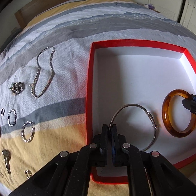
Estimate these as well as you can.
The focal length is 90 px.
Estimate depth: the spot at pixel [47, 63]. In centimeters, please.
The spot at pixel [47, 63] is at a depth of 18.8 centimeters.
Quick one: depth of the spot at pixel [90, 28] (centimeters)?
Relative to the camera, the spot at pixel [90, 28] sits at a depth of 24.4 centimeters.
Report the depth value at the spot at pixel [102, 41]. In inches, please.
The distance between the lens and the spot at pixel [102, 41] is 5.3 inches.
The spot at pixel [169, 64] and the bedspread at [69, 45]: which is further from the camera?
Of the two, the spot at pixel [169, 64] and the bedspread at [69, 45], the farther is the bedspread at [69, 45].
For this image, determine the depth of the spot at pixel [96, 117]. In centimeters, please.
The camera is separated from the spot at pixel [96, 117] by 12.0 centimeters.
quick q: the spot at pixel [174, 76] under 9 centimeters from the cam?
no
